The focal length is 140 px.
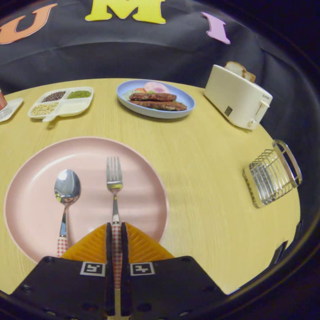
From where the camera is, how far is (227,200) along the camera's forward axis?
0.677 feet

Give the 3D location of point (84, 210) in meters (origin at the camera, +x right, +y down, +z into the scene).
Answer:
(-0.085, 0.068, 0.140)

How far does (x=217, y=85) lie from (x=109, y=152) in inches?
17.50

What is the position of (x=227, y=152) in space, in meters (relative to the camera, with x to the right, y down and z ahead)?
(0.152, -0.020, 0.290)

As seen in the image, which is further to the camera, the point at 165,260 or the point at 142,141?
the point at 142,141

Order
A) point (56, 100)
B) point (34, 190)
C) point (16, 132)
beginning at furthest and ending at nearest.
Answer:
point (56, 100), point (16, 132), point (34, 190)

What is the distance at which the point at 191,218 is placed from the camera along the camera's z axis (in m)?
0.175

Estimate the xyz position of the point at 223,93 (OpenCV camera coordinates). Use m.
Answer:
(0.222, -0.237, 0.379)

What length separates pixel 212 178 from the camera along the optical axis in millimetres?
230

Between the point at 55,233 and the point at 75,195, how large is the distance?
6.1 cm

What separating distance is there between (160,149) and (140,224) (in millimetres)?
143

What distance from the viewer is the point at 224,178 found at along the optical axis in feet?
0.776

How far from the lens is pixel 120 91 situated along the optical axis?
31.5cm

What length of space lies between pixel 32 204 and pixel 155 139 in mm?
234

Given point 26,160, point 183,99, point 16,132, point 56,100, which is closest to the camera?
point 26,160

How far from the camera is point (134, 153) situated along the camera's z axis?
185 millimetres

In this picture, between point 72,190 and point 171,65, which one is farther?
point 171,65

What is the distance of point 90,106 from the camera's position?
29.0cm

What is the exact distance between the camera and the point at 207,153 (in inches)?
10.66

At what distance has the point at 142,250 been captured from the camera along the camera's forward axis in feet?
0.277

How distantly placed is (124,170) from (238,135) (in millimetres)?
345

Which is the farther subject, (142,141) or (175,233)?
(142,141)

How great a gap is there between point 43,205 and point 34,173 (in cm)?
5.4
